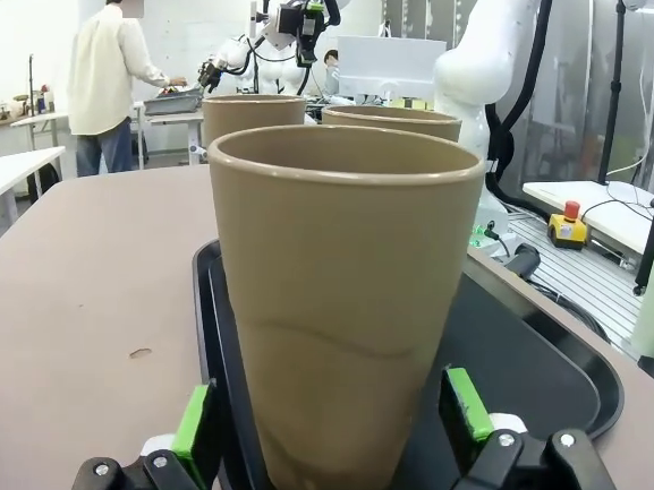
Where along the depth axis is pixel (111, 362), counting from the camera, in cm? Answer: 25.4
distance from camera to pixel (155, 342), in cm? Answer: 27.9
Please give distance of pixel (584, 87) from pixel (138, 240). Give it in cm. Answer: 313.8
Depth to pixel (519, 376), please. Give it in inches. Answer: 9.8
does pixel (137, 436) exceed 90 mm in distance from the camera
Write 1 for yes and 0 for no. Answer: 1
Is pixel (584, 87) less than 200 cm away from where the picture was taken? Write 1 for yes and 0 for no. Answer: 0
